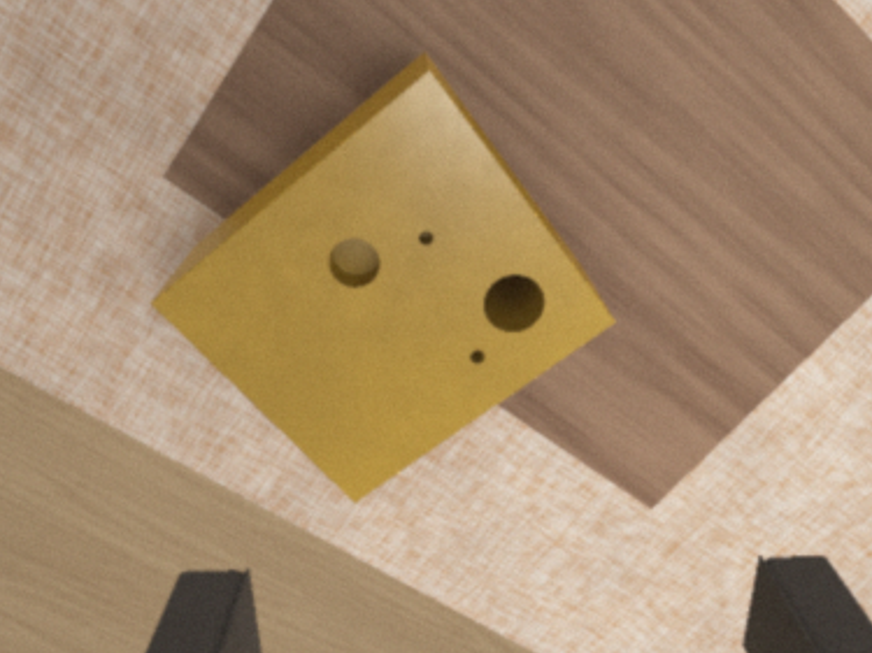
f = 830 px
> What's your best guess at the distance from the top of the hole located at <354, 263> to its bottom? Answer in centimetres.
1.6 centimeters
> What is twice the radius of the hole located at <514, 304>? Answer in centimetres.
2.4 centimeters
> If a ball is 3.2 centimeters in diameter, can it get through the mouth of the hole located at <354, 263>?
No
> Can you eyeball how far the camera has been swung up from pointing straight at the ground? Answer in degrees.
22°
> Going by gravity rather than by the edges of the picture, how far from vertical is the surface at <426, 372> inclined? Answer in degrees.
90°
